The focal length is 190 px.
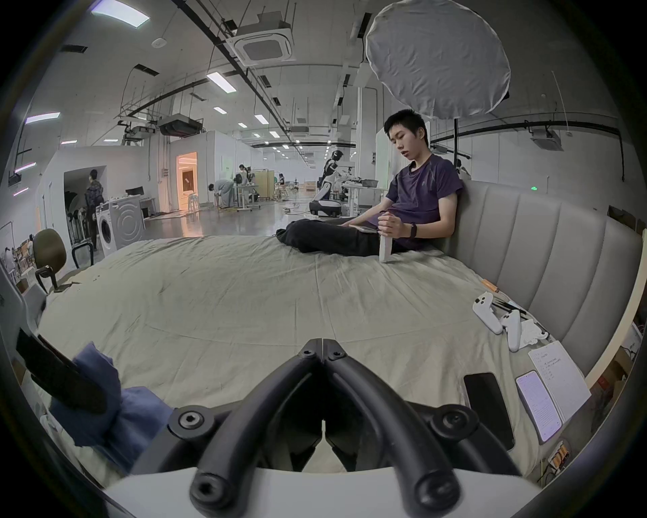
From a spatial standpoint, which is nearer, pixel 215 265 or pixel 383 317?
pixel 383 317

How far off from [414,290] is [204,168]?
23.711 feet

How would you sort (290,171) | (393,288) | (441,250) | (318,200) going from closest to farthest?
1. (393,288)
2. (441,250)
3. (318,200)
4. (290,171)

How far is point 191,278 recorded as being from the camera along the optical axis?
531 millimetres

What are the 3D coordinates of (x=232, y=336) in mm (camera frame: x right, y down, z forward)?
(-183, 153, 336)

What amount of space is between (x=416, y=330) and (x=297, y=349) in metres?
0.250

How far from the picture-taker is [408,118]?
26.34 inches

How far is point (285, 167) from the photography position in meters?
6.046

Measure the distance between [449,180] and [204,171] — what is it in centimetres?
710.1

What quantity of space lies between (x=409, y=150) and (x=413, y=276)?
593mm

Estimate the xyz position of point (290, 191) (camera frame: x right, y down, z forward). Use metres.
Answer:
(-1.098, -2.226, 5.996)

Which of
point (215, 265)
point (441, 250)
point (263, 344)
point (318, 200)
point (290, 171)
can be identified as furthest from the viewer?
point (290, 171)

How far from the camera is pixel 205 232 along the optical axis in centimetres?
317.9

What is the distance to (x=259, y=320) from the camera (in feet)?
1.276

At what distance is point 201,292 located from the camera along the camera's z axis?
0.469m

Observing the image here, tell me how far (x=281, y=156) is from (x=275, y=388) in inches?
275.44

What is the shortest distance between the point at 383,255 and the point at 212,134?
23.509 feet

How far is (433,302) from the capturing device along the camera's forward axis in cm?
45.4

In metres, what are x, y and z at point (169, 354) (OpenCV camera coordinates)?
(-0.296, 0.182, 0.258)

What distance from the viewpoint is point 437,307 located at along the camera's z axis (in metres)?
0.430

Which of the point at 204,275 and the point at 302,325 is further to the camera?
the point at 204,275

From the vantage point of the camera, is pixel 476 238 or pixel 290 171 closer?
pixel 476 238

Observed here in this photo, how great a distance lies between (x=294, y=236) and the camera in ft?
2.486
